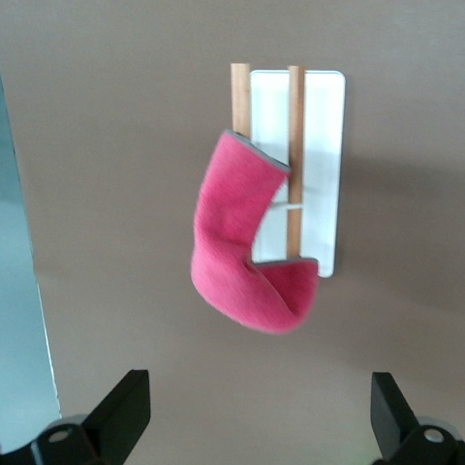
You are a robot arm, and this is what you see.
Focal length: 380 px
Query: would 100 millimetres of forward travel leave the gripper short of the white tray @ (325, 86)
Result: Yes
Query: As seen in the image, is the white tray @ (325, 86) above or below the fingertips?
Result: Above
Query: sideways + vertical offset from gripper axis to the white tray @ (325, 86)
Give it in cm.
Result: 5.1 centimetres right and 20.0 centimetres up
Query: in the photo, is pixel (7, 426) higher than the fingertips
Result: No
